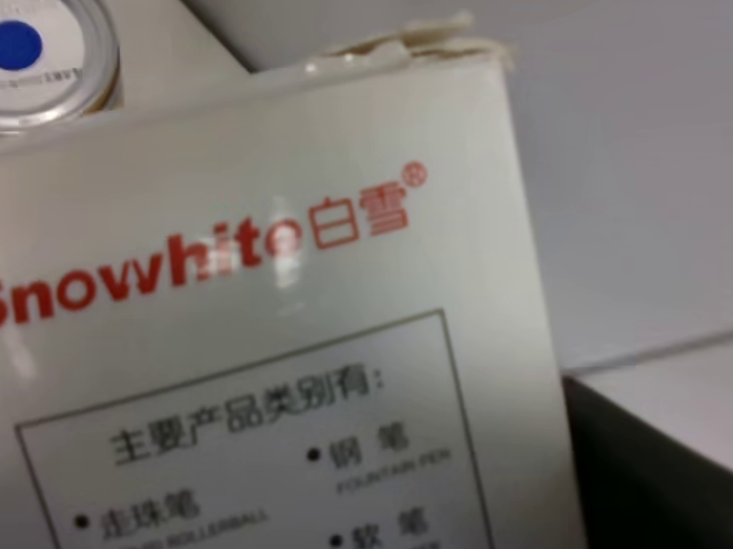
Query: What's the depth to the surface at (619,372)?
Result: The surface at (619,372) sits about 0.361 meters away.
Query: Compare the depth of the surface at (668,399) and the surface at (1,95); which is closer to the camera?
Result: It looks like the surface at (1,95) is nearer.
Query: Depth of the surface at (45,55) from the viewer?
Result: Its depth is about 0.310 meters.
